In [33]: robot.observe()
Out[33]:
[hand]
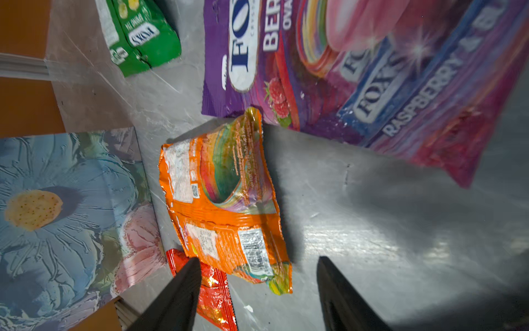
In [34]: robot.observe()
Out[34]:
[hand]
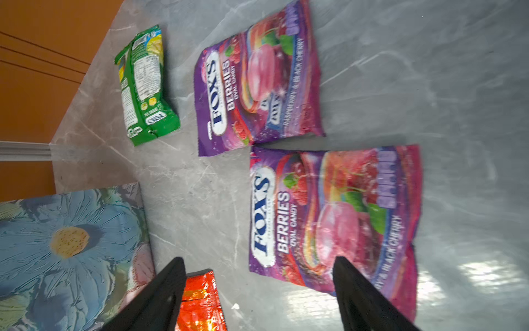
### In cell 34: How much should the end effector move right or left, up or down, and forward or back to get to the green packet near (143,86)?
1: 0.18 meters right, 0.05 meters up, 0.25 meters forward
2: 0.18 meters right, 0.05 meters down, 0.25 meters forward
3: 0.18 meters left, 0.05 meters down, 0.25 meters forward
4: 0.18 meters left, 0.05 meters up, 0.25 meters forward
4: 0.18 meters left, 0.05 meters up, 0.25 meters forward

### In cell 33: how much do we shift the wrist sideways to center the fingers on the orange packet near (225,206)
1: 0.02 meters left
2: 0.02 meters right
1: 0.02 meters left

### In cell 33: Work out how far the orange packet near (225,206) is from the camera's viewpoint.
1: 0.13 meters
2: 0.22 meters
1: 0.13 meters

